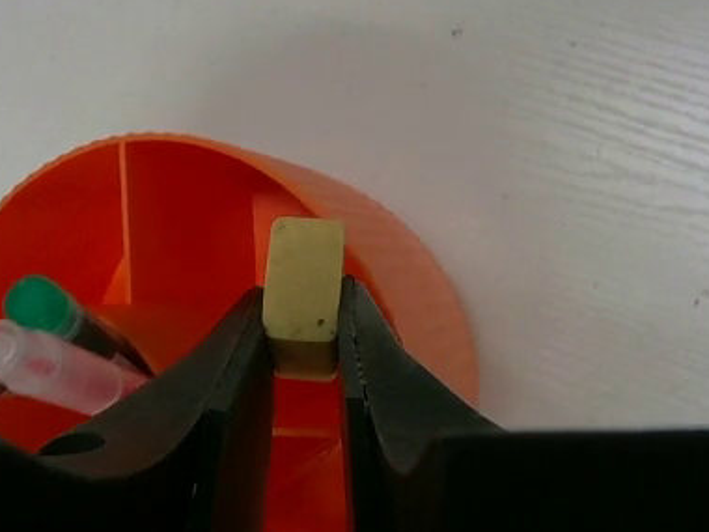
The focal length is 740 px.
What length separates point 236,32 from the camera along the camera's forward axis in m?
0.28

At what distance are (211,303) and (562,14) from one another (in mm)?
147

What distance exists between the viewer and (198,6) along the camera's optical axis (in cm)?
28.9

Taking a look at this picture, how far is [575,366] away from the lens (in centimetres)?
24.1

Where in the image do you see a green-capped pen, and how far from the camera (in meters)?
[38, 305], 0.123 meters

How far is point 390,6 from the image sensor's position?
26.0 cm

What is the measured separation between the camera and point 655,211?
0.758 ft

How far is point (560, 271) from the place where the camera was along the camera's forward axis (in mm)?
242

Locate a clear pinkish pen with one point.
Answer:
(13, 359)

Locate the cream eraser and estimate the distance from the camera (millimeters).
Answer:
[303, 275], 129 millimeters

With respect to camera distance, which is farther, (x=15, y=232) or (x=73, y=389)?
(x=15, y=232)

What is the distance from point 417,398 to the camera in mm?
89

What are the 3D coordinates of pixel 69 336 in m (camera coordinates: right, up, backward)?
(-0.049, -0.012, -0.127)

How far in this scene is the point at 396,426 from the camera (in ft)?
0.26

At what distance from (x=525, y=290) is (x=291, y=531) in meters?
0.11

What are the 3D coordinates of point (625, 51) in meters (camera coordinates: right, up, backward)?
(0.087, 0.069, -0.233)

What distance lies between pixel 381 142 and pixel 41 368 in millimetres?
173

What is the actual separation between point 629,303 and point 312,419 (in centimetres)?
11.6

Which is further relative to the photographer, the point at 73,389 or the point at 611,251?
the point at 611,251

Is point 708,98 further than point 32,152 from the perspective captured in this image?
No
